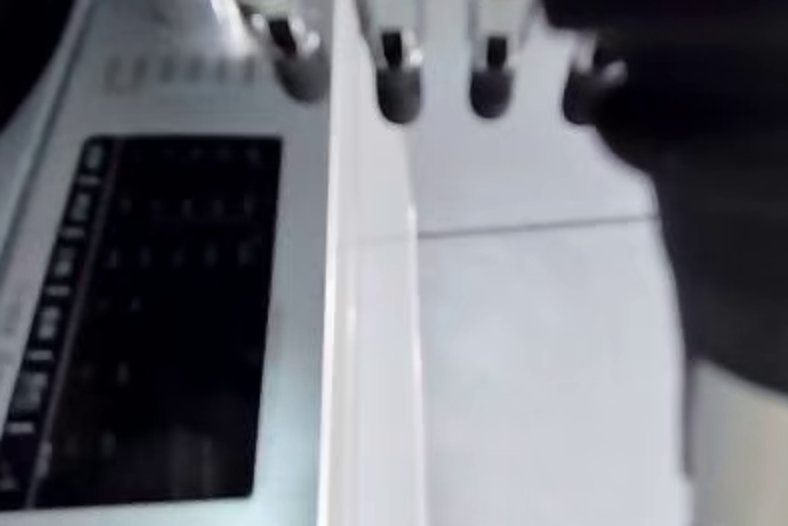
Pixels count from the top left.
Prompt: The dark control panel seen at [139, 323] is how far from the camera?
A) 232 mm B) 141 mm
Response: A)

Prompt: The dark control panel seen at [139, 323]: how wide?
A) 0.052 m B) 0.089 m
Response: B)

